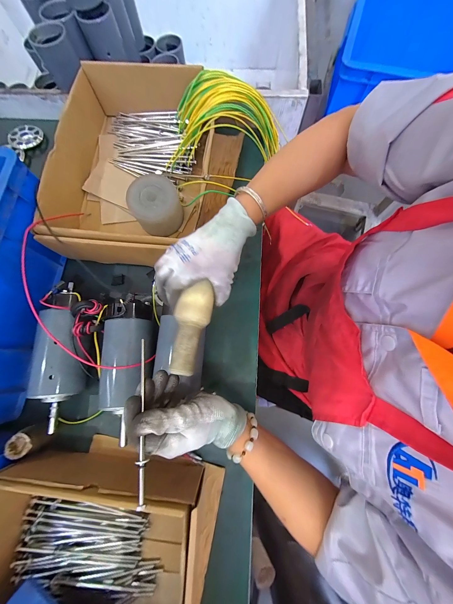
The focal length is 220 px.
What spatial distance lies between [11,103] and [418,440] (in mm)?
921

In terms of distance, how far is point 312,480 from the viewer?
0.275 metres

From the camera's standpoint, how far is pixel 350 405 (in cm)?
22.5

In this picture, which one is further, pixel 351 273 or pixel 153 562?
pixel 153 562

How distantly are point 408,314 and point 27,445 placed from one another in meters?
0.493

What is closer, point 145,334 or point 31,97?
point 145,334

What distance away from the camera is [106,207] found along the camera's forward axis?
1.446ft

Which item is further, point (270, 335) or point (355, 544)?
point (270, 335)

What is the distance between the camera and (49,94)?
490mm

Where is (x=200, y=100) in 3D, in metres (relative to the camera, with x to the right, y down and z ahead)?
(-0.048, -0.373, 0.404)

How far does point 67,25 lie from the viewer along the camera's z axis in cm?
44.2

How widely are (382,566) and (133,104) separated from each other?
79.2 centimetres

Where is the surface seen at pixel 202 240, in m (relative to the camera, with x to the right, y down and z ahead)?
(-0.029, -0.073, 0.260)

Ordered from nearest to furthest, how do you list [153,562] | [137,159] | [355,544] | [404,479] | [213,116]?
[404,479] → [355,544] → [153,562] → [213,116] → [137,159]

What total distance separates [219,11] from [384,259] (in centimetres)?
108.5

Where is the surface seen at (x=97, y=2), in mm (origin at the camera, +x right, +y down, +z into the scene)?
(-273, -633, 461)

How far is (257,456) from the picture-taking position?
0.868 ft

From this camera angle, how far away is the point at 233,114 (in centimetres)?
40.4

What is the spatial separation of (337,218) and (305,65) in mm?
814

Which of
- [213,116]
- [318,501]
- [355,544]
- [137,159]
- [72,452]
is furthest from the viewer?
[137,159]

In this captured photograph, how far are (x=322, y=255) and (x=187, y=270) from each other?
351 mm

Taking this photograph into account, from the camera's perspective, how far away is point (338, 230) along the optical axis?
49.05 inches

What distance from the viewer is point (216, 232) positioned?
0.855 ft
